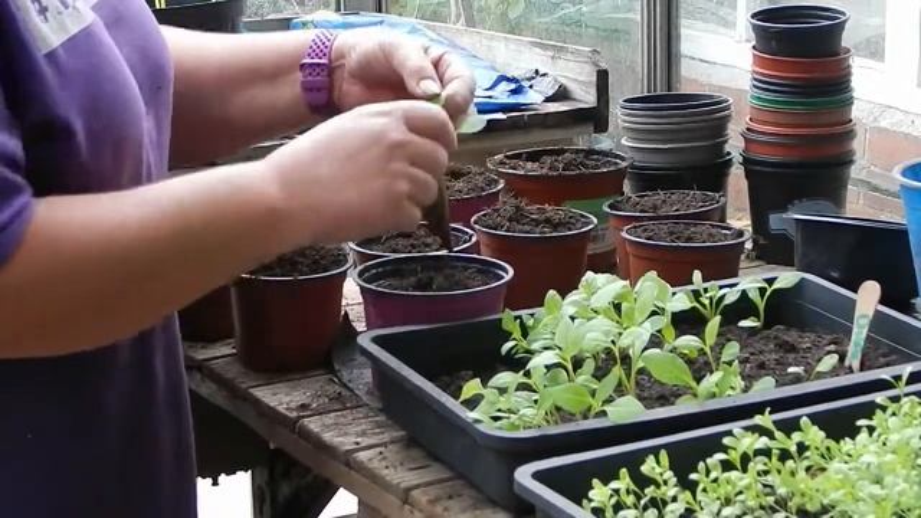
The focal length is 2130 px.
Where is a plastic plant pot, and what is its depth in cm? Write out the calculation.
Position in the image: (430, 301)
Opposite edges: (361, 295), (507, 285)
Size in the image = √((507 − 361)² + (295 − 285)²) = 146 px
Actual size ≈ 14.3 cm
Distance = focal length × actual size / size in the image = 2130 × 14.3 / 146 = 208.6 cm
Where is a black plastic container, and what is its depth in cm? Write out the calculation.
Position in the image: (856, 253)
Opposite edges: (792, 228), (914, 276)
Size in the image = √((914 − 792)² + (276 − 228)²) = 131 px
Actual size ≈ 13.8 cm
Distance = focal length × actual size / size in the image = 2130 × 13.8 / 131 = 224.4 cm
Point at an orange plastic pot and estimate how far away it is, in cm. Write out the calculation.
Position in the image: (572, 192)
Opposite edges: (505, 153), (613, 242)
Size in the image = √((613 − 505)² + (242 − 153)²) = 140 px
Actual size ≈ 16.2 cm
Distance = focal length × actual size / size in the image = 2130 × 16.2 / 140 = 246.5 cm
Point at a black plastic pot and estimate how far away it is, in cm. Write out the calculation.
Position in the image: (790, 199)
Opposite edges: (753, 232), (852, 163)
Size in the image = √((852 − 753)² + (232 − 163)²) = 121 px
Actual size ≈ 14.4 cm
Distance = focal length × actual size / size in the image = 2130 × 14.4 / 121 = 253.5 cm
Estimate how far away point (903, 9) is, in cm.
272.4
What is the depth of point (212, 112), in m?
2.02
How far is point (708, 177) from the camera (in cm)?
257.1
